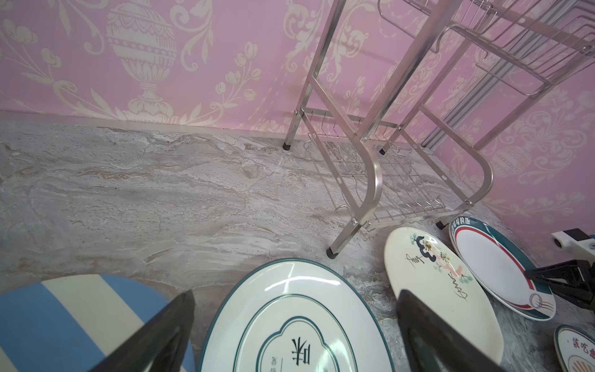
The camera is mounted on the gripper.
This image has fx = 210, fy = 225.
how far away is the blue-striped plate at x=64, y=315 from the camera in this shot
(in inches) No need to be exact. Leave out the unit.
7

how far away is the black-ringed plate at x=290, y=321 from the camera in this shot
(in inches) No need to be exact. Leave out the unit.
9

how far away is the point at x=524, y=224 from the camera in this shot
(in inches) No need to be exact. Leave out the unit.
24

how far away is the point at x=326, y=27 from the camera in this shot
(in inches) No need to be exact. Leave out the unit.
13

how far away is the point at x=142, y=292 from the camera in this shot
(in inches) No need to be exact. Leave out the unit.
8

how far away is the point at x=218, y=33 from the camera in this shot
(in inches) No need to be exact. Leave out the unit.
13

